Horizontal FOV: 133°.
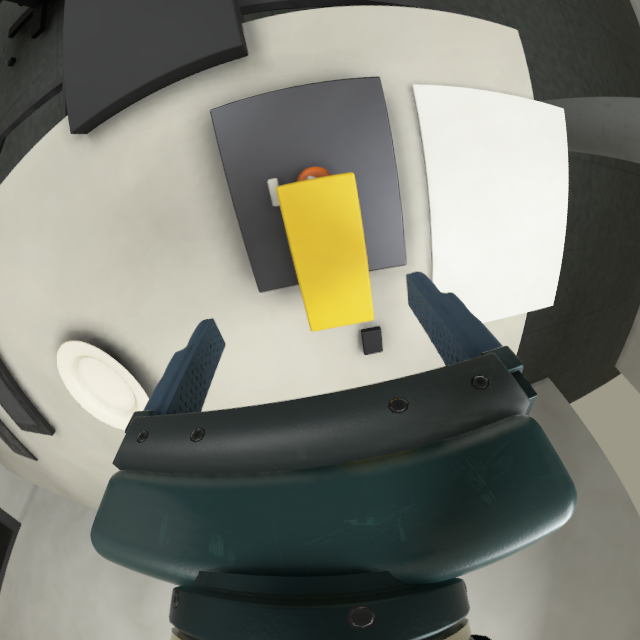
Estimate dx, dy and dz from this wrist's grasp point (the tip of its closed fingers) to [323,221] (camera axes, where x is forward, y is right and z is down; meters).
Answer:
(0.015, 0.008, -0.058)

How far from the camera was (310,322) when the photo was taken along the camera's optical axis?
20.6cm

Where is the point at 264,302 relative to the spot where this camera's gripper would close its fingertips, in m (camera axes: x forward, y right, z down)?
(0.117, -0.050, -0.012)

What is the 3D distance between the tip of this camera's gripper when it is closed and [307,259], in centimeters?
4.5

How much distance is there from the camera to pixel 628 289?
1.164 m

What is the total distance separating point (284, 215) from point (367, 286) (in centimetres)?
7.6

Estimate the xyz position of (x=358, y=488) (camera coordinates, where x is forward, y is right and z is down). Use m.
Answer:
(0.043, 0.007, 0.030)

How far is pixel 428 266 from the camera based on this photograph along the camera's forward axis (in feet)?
0.840

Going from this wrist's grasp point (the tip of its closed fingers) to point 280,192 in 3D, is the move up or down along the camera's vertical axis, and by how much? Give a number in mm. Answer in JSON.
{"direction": "up", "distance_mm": 74}

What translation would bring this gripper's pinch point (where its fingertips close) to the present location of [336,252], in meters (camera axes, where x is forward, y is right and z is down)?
(0.026, 0.017, -0.040)

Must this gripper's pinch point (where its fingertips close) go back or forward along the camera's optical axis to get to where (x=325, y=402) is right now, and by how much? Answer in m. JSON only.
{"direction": "back", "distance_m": 0.089}

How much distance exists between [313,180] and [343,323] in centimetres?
10.6

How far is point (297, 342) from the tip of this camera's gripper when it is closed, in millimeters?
147

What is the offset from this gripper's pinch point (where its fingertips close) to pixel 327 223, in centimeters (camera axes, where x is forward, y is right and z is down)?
(1.6, 1.0, -5.7)

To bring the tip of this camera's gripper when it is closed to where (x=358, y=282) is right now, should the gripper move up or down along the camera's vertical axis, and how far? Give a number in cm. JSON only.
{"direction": "up", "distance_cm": 2.1}

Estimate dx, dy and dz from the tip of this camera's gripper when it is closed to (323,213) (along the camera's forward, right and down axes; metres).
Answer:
(0.013, 0.008, -0.062)

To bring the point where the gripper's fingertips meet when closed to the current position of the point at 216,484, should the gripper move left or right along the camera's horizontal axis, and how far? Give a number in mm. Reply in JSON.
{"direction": "left", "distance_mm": 16}

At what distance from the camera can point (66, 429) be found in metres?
0.402

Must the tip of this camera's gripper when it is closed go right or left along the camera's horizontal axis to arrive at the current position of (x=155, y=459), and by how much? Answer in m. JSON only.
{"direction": "left", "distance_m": 0.037}

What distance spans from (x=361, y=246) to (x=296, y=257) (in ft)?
0.144
